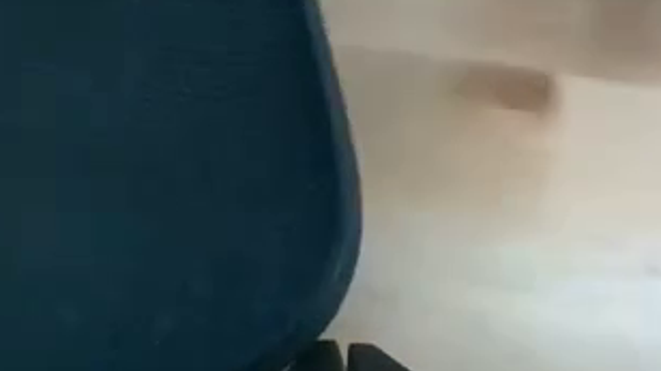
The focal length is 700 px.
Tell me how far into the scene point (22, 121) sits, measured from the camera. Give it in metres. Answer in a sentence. The picture puts point (22, 121) at a depth of 0.122 m.
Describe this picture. A blurry close-up shows a large dark blue object with a rounded edge on the left, a pale, wood-like surface on the right, and small black tips at the bottom edge.
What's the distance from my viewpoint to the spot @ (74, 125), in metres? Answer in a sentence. From the lens, the spot @ (74, 125) is about 0.123 m away.
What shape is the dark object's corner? Smoothly rounded
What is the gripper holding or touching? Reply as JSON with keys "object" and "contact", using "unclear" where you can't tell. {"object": "unclear", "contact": "unclear"}
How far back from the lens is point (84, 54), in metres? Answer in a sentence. The camera is separated from point (84, 54) by 0.125 m.
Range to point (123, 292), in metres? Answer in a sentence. The camera is separated from point (123, 292) by 0.118 m.
